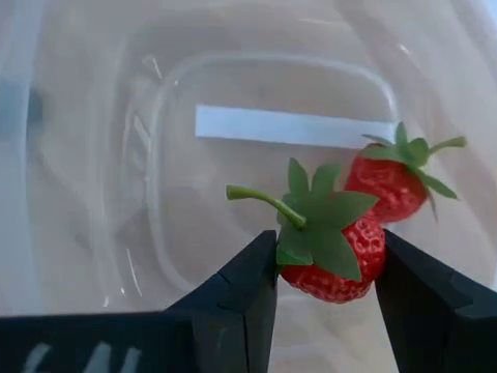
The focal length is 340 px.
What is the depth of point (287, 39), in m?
0.139
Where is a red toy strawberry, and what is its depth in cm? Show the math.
Location: (330, 241)
Edge pixels: (276, 254), (364, 192)
Size in the image = √((364 − 276)² + (254 − 192)²) = 108 px
Actual size ≈ 3.1 cm
Distance = focal length × actual size ÷ size in the image = 340 × 3.1 ÷ 108 = 9.8 cm
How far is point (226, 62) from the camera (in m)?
0.137
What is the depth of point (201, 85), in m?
0.137
